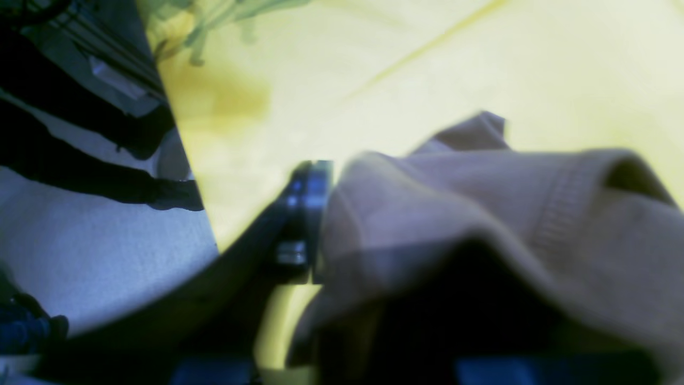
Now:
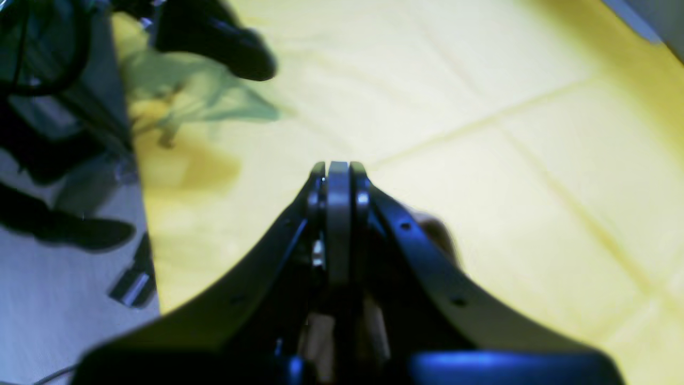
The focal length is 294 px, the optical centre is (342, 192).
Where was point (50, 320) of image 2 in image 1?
[177, 267]
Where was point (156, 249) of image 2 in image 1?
[202, 189]
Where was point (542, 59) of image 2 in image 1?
out of view
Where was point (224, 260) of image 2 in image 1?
[269, 191]
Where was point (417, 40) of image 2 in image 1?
out of view
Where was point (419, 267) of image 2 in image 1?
on the gripper
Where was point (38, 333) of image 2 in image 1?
[171, 278]
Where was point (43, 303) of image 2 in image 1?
[169, 255]
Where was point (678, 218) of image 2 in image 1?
out of view
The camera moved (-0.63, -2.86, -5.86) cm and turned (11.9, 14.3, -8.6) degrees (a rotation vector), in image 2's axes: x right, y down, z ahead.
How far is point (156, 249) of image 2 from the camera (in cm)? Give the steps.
Same point in image 1: (202, 189)
Lens distortion: small
Corrected for the turn = (202, 189) rotated by (-11.9, -14.3, 8.6) degrees = (92, 224)
Shift in x = 92 - 156 = -64 px
Pixels from centre = 92 - 342 = -250 px
Depth = (focal length * move right - pixels from centre * move ahead) / shift = (294 * (-0.63) - (-250) * (-5.86)) / (-64) = (-185.22 - 1465) / (-64) = -1650.22 / (-64) = 25.8 cm
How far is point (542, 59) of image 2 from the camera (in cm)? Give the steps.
Same point in image 1: out of view, so can't triangulate
Depth ~ 40.2 cm
